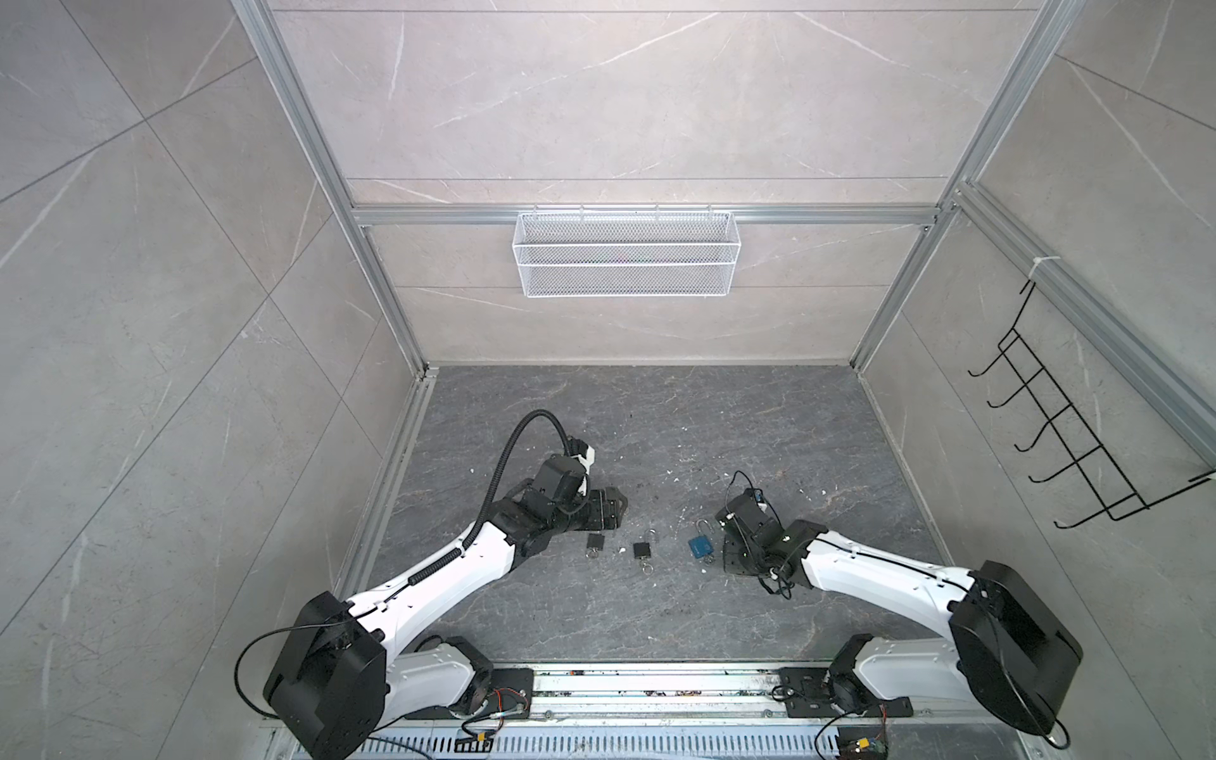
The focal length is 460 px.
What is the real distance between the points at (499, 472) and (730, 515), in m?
0.344
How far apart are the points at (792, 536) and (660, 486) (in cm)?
39.2
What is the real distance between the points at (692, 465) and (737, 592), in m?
0.282
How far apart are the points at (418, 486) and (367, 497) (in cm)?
13.9
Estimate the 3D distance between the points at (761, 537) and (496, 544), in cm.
38.0
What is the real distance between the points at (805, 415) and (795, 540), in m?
0.573
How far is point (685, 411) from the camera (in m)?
1.136
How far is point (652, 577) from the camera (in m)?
0.875
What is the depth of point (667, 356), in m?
1.257
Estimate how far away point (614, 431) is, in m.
1.096
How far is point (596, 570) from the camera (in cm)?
88.2
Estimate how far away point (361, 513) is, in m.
1.014
